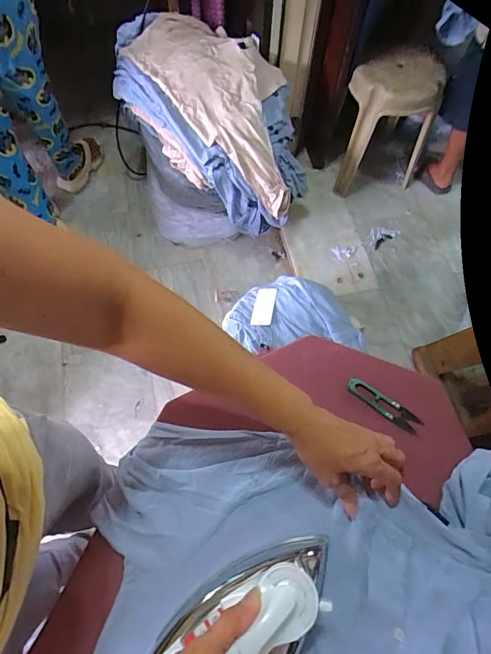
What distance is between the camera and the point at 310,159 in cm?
176.0

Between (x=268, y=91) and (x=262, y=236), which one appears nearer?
(x=268, y=91)

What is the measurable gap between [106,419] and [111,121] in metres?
1.339

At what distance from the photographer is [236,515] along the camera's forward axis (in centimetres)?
45.8

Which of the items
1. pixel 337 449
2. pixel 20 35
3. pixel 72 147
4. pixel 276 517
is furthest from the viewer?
pixel 72 147

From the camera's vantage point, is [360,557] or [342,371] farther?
[342,371]

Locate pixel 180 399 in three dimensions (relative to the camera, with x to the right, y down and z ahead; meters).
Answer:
(-0.088, 0.100, 0.538)

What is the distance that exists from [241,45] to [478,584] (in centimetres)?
143.7

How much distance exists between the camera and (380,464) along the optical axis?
410 millimetres

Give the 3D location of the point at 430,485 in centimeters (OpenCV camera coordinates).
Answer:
(21.6, 18.5, 45.7)

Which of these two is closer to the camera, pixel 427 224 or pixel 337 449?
pixel 337 449

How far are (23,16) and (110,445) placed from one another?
1223 mm

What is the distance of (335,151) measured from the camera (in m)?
1.718

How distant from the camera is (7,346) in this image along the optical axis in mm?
1392

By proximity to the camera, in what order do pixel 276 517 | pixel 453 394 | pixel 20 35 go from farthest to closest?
1. pixel 453 394
2. pixel 20 35
3. pixel 276 517

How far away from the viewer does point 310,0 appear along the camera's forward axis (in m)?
1.193

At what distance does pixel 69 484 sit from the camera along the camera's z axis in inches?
19.85

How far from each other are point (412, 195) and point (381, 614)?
1652mm

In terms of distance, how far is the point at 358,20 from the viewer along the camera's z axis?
1.258 m

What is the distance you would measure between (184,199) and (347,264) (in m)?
0.654

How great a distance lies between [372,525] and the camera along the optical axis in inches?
17.59

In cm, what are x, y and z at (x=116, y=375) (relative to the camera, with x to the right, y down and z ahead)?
(-45.1, 16.8, 136.9)

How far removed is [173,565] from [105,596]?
3.12 inches
